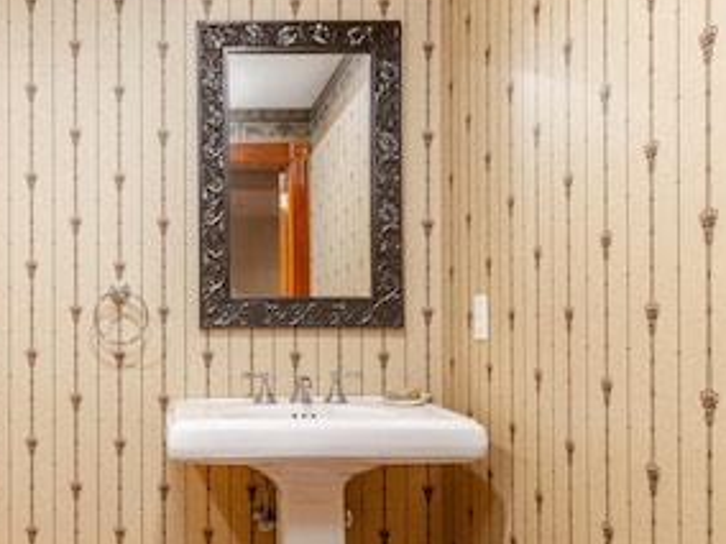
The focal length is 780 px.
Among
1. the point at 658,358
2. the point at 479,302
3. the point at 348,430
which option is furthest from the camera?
the point at 479,302

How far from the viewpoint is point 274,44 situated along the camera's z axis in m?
2.41

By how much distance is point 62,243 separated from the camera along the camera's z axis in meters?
2.25

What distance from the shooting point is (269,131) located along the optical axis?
93.8 inches

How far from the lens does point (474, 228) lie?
226cm

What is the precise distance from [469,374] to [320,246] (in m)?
0.57

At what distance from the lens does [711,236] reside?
1325mm

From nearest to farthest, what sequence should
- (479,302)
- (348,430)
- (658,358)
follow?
(658,358) → (348,430) → (479,302)

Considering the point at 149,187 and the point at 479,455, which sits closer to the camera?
the point at 479,455

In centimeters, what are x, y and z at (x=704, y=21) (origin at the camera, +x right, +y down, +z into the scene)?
(50, -38, 137)

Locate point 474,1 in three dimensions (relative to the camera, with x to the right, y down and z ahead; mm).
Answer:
(275, -727, 2305)

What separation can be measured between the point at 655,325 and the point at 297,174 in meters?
1.21

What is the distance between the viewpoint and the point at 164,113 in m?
2.34

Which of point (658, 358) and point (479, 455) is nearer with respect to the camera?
point (658, 358)

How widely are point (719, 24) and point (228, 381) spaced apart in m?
1.52

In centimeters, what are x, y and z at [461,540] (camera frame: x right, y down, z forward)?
(27, 78, 232)

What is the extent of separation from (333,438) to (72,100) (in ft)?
4.30

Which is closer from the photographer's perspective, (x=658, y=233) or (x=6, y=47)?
(x=658, y=233)

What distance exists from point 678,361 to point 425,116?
1.32 metres

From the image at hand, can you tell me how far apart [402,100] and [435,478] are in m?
1.15

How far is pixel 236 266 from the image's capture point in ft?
7.66

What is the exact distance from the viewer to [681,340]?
139 cm

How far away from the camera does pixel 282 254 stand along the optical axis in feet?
7.76
